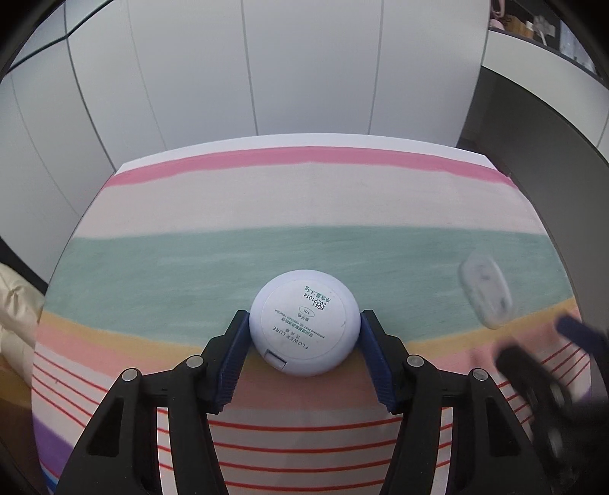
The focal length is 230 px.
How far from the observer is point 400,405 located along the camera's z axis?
62mm

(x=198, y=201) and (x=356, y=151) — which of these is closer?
(x=198, y=201)

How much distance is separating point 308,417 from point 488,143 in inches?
73.75

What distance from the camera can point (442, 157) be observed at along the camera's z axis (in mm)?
223

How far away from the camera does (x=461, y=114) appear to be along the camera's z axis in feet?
2.223

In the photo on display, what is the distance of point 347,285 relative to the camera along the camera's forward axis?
0.137 metres

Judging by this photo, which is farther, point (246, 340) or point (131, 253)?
point (131, 253)

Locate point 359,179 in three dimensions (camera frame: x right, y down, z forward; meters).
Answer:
(0.049, -0.068, 0.192)

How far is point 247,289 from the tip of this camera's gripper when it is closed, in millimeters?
37

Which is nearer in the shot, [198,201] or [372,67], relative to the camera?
[198,201]

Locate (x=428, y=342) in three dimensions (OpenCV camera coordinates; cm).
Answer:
(7.3, 4.9, 11.5)

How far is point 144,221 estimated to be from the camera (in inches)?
6.72

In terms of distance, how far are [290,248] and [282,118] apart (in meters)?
0.863

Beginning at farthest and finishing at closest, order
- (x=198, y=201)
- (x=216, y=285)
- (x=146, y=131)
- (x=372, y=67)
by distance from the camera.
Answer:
(x=146, y=131) → (x=372, y=67) → (x=198, y=201) → (x=216, y=285)

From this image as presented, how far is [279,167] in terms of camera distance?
20.2cm

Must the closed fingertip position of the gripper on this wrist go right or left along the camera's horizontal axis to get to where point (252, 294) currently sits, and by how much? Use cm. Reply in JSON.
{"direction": "left", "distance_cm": 3.0}

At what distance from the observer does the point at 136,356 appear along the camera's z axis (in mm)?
109

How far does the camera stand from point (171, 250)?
0.502 feet

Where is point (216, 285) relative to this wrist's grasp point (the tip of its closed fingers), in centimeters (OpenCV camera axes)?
(-5.4, -1.8, 0.7)

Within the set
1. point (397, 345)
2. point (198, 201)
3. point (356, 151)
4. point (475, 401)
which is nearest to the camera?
point (475, 401)

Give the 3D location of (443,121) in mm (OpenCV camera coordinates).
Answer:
(594, -575, 731)

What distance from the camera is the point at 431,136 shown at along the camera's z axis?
804mm

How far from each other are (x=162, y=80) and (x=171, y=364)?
105.1cm

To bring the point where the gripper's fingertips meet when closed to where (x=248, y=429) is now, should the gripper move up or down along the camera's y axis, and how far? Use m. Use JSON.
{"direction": "down", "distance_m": 0.052}

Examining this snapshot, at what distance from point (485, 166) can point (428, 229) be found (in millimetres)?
189

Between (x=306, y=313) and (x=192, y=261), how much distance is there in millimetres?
90

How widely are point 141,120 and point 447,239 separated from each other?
1219mm
